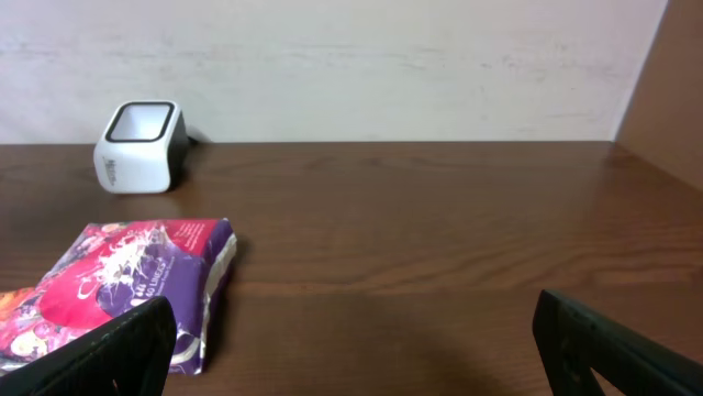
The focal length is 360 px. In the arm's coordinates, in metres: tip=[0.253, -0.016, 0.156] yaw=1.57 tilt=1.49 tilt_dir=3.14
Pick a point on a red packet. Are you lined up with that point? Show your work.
Red packet: at (132, 281)
Going straight down, the gripper lands: below the image
Offset right in the image ≈ -0.148 m
Offset up in the image ≈ 0.116 m
Image right, in the arm's axes = (cos(yaw), sin(yaw)) = (cos(1.57), sin(1.57)) = (0.001, 1.000)
Image up, in the arm's axes = (-sin(yaw), cos(yaw)) = (-1.000, 0.001)
Move = offset right * image right + offset up * image up = -0.148 * (0.001, 1.000) + 0.116 * (-1.000, 0.001) = (-0.116, -0.148) m
Target = tip + move = (0.253, -0.016) + (-0.116, -0.148) = (0.137, -0.164) m
Length of the move = sqrt((-0.116)^2 + (-0.148)^2) = 0.188 m
Lined up (within 0.02 m)? 0.188 >= 0.02, so no
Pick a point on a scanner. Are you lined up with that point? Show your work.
Scanner: at (141, 145)
Going straight down, the gripper lands: below the image
Offset right in the image ≈ -0.252 m
Offset up in the image ≈ 0.336 m
Image right, in the arm's axes = (cos(yaw), sin(yaw)) = (cos(1.57), sin(1.57)) = (0.001, 1.000)
Image up, in the arm's axes = (-sin(yaw), cos(yaw)) = (-1.000, 0.001)
Move = offset right * image right + offset up * image up = -0.252 * (0.001, 1.000) + 0.336 * (-1.000, 0.001) = (-0.336, -0.252) m
Target = tip + move = (0.253, -0.016) + (-0.336, -0.252) = (-0.083, -0.268) m
Length of the move = sqrt((-0.336)^2 + (-0.252)^2) = 0.420 m
Lined up (within 0.02 m)? 0.420 >= 0.02, so no
